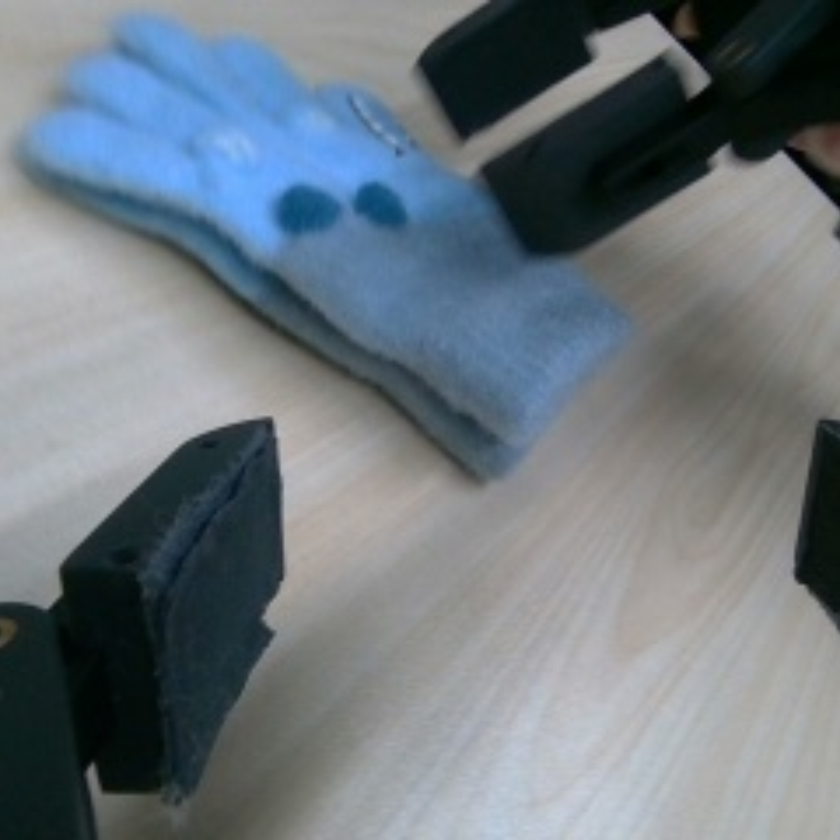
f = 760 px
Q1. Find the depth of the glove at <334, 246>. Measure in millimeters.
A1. about 159 mm

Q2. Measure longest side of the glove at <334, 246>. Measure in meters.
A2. about 0.131 m

